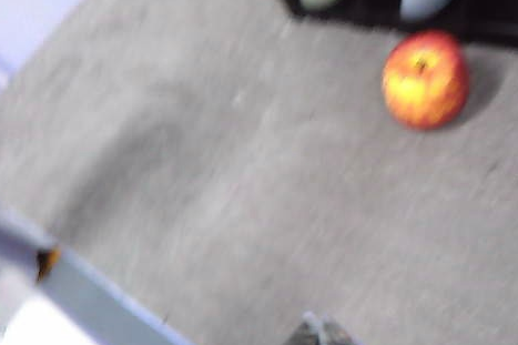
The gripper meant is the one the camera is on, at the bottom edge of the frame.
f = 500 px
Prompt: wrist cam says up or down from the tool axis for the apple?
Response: up

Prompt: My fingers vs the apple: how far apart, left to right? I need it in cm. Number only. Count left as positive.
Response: -8.5

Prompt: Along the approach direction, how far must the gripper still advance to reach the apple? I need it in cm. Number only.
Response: 29.2

